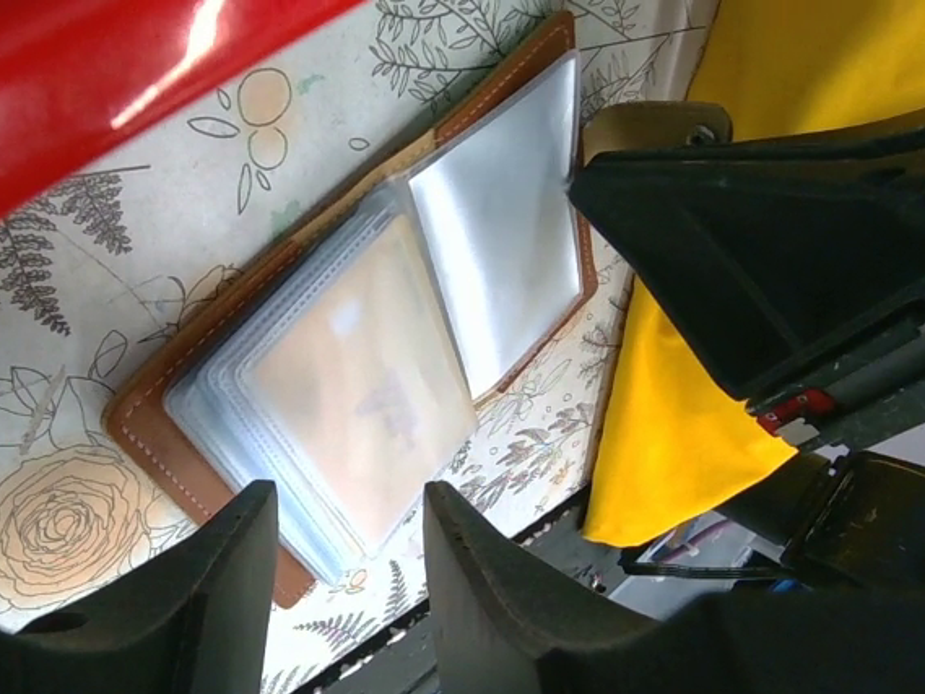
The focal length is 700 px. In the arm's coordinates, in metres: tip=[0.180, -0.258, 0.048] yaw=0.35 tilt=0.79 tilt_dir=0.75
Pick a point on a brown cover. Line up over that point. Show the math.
Brown cover: pixel (142, 426)
Going straight down, the gripper lands at: (286, 437)
Offset right in the image ≈ -0.027 m
Offset up in the image ≈ 0.010 m
Image right, in the arm's axes = (cos(yaw), sin(yaw)) = (cos(0.35), sin(0.35)) = (0.939, 0.343)
Image up, in the arm's axes = (-sin(yaw), cos(yaw)) = (-0.343, 0.939)
Move = offset right × image right + offset up × image up = -0.027 × (0.939, 0.343) + 0.010 × (-0.343, 0.939) = (-0.029, 0.000) m
New position = tip + move = (0.180, -0.258) + (-0.029, 0.000) = (0.151, -0.258) m
Distance to move = √((-0.029)² + 0.000²) = 0.029 m
Already lined up (within 0.02 m)? 0.029 ≥ 0.02, so no
